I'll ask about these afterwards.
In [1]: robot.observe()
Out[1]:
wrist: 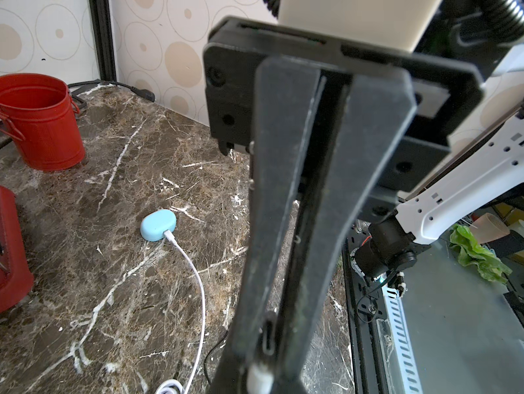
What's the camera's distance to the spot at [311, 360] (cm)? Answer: 34.6 centimeters.
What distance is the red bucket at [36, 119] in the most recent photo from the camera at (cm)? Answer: 31.4 centimeters.
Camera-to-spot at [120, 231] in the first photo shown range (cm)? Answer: 35.8 centimeters.
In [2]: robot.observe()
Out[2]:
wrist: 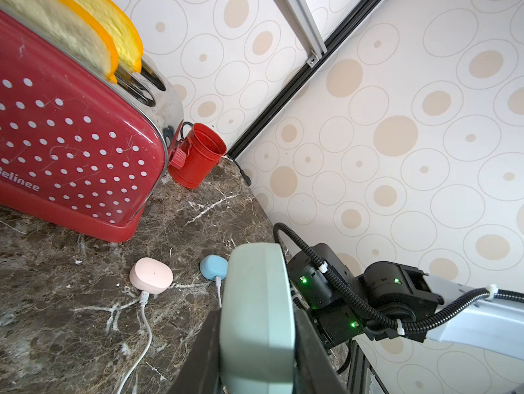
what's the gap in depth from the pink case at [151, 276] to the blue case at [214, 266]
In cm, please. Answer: 9.9 centimeters.
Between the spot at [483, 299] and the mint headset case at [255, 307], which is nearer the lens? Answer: The mint headset case at [255, 307].
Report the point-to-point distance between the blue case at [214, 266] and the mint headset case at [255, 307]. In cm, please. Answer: 35.8 centimeters.
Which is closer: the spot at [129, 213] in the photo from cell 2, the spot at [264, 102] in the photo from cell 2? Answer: The spot at [129, 213] in the photo from cell 2.
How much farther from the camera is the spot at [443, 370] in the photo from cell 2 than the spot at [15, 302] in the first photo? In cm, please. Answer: 35.7 centimeters.
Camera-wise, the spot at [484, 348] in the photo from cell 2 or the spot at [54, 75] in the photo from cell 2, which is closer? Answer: The spot at [54, 75] in the photo from cell 2.
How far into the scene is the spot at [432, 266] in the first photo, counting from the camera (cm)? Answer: 58.4 centimeters.
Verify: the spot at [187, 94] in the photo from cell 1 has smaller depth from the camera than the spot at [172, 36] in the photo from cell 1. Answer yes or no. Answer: No.
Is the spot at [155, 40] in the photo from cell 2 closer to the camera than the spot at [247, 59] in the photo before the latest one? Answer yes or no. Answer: No.
